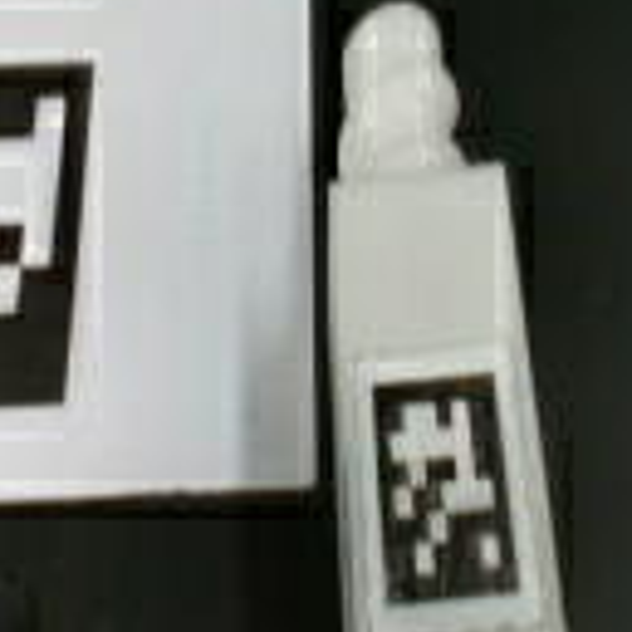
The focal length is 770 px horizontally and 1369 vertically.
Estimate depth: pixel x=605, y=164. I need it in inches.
Roughly 7 inches.
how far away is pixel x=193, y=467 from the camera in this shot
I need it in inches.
Roughly 6 inches.
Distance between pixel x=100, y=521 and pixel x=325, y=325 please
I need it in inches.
Roughly 2 inches.
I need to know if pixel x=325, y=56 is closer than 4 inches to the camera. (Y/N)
N.
